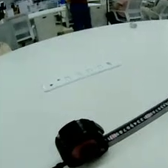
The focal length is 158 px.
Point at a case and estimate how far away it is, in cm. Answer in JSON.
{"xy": [80, 140], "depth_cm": 23.8}
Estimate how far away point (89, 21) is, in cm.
278.8
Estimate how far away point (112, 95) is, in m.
0.44
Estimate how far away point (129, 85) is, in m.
0.47
